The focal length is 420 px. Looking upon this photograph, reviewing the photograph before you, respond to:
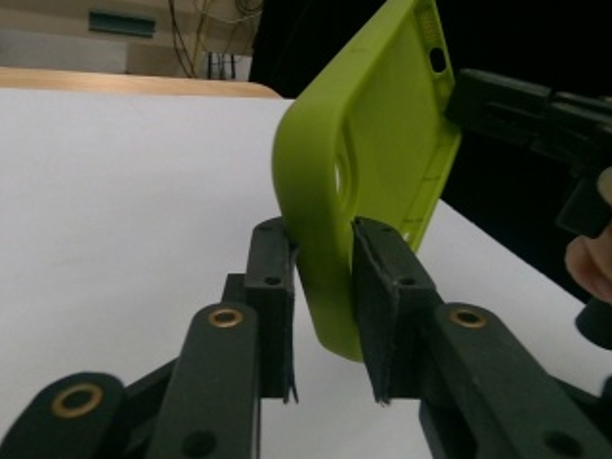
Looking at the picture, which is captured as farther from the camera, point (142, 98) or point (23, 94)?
point (142, 98)

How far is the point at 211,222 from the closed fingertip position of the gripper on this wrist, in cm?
19.1

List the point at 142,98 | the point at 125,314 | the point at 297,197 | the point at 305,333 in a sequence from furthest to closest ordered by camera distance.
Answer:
1. the point at 142,98
2. the point at 305,333
3. the point at 125,314
4. the point at 297,197

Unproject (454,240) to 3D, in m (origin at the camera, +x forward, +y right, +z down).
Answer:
(0.397, 0.138, 0.010)

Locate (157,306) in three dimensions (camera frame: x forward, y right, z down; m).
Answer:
(0.220, -0.080, 0.042)

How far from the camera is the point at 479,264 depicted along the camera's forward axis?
0.379 m

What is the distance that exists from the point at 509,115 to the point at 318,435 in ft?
0.569

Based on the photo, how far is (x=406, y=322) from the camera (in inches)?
2.98

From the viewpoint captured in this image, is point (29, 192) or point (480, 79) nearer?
point (480, 79)

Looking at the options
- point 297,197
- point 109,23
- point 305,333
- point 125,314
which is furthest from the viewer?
point 109,23

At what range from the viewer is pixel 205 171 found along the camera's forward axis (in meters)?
0.340

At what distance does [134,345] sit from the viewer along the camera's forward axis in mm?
197

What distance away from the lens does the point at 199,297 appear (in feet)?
0.770

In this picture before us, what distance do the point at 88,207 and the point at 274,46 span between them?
1238mm

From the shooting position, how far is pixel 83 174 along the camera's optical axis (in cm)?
28.2

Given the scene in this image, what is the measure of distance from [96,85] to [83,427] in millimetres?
468

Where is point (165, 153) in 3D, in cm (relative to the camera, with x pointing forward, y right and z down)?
(34.0, -11.8, -6.3)

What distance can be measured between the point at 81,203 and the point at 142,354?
120 millimetres

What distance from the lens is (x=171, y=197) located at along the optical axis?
0.298 meters

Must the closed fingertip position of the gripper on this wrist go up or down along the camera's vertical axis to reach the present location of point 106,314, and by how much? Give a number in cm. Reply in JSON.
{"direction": "down", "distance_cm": 3.6}

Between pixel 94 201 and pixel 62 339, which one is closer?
pixel 62 339

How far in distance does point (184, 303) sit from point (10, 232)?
0.106 metres

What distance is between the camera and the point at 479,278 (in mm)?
360

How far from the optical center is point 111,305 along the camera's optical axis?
0.688ft

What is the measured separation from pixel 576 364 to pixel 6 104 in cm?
47.9

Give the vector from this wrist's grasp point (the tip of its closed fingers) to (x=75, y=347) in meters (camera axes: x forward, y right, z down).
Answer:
(0.072, -0.109, 0.047)

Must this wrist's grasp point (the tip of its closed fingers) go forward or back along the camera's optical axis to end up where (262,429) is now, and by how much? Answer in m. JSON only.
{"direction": "forward", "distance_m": 0.075}
